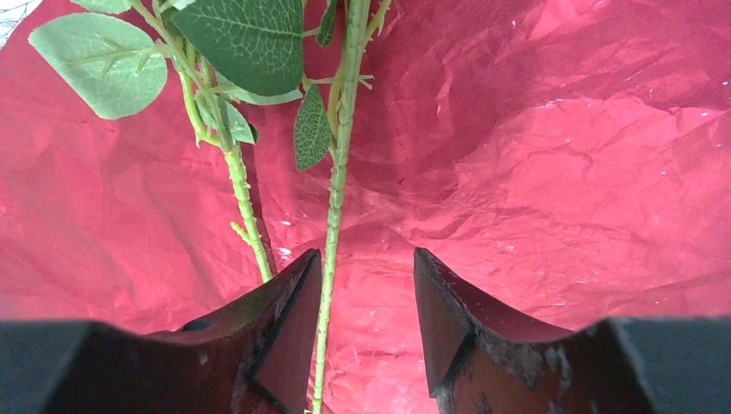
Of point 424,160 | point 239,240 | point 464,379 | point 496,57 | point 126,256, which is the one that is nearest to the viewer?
point 464,379

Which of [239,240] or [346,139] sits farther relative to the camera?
[239,240]

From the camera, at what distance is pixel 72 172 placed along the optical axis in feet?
0.649

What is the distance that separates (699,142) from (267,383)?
16.1cm

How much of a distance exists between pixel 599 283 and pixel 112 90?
0.208m

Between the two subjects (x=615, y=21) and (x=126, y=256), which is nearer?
(x=615, y=21)

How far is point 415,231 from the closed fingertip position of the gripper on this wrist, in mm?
32

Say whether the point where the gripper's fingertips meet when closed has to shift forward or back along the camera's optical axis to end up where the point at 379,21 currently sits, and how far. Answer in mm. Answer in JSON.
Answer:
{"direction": "back", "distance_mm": 19}

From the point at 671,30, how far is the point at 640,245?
82 mm

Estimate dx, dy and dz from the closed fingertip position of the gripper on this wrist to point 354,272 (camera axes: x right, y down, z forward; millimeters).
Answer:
(-6, 13, 39)

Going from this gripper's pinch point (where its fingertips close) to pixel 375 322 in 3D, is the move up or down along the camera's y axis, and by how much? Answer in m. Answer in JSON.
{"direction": "down", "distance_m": 0.042}

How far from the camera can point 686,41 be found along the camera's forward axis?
12.1 cm

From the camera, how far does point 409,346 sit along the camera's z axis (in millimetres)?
204

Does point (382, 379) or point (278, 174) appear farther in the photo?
point (382, 379)

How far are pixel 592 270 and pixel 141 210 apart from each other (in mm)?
226

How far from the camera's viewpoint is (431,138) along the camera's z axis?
0.151 m

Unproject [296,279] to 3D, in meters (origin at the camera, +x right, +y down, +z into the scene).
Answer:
(-0.021, 0.020, 0.108)

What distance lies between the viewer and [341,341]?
212 millimetres

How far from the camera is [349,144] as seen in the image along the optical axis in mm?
158

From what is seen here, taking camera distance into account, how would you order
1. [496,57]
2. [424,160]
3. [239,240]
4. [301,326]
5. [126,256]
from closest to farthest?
1. [301,326]
2. [496,57]
3. [424,160]
4. [239,240]
5. [126,256]

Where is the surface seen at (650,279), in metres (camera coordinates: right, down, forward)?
(0.122, 0.030, 0.160)

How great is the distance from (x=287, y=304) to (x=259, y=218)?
101 mm

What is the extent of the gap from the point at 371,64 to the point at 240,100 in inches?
2.08

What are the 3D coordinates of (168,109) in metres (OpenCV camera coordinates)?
(-0.091, -0.047, 0.169)

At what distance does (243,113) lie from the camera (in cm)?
16.0

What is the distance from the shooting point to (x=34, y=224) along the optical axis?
21.9cm

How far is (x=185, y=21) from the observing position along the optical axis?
8.6cm
